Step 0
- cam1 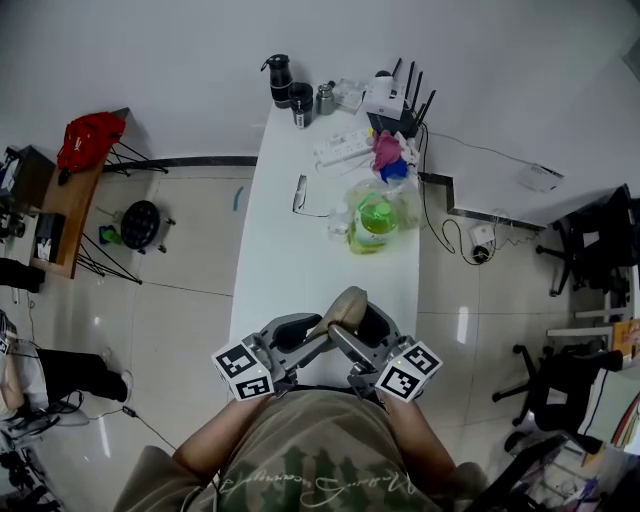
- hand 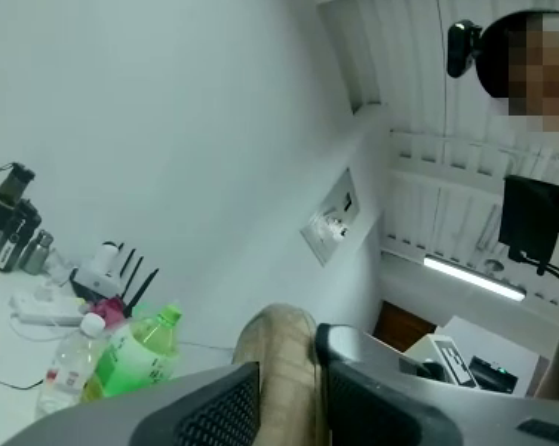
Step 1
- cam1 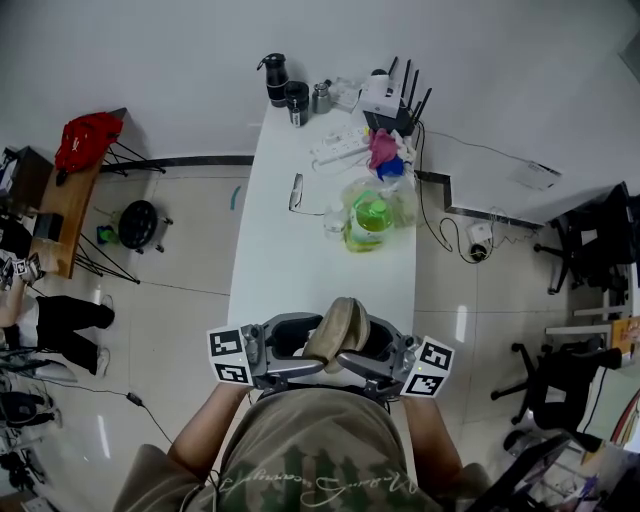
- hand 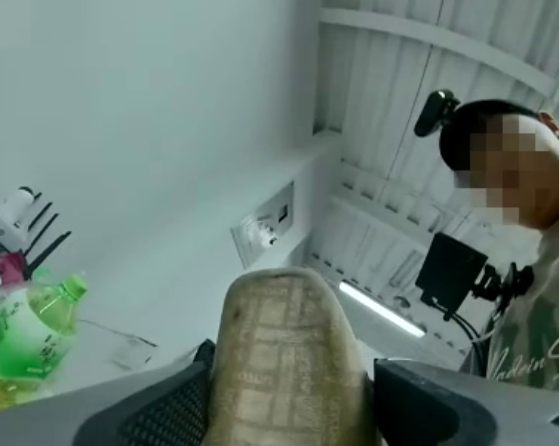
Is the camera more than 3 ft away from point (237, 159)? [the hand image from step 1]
Yes.
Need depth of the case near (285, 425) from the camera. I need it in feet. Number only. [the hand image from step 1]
0.2
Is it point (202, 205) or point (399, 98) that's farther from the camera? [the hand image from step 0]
point (399, 98)
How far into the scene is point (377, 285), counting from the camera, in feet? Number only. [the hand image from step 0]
12.3
